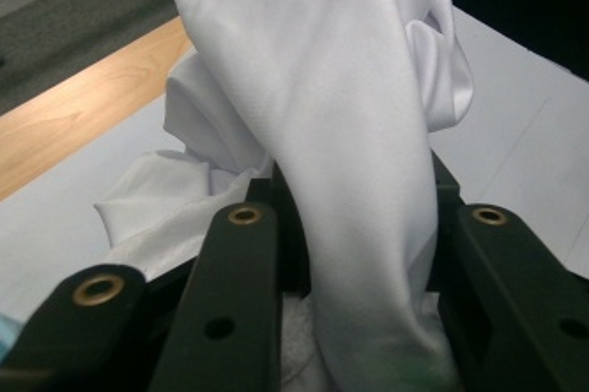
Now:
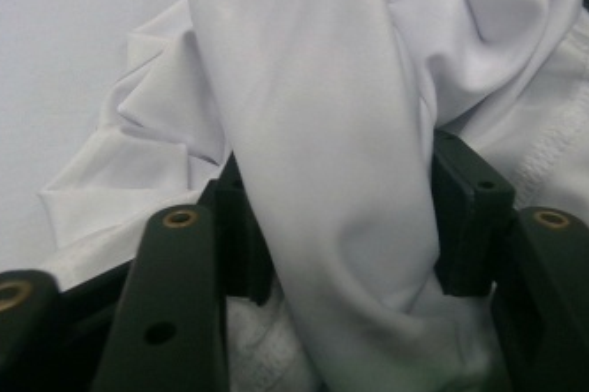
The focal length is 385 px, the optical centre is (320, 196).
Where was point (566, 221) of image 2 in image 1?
on the gripper
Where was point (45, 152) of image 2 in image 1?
hidden
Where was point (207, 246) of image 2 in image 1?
on the gripper
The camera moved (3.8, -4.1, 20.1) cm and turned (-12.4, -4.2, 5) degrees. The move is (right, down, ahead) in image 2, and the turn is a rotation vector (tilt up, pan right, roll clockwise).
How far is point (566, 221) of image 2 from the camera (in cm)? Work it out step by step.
In image 1: it moves with the camera, so can't triangulate
Depth by eye ≈ 7.8 cm
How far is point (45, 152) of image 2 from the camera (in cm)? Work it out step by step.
In image 1: hidden, so can't triangulate
Depth by eye ≈ 12.8 cm
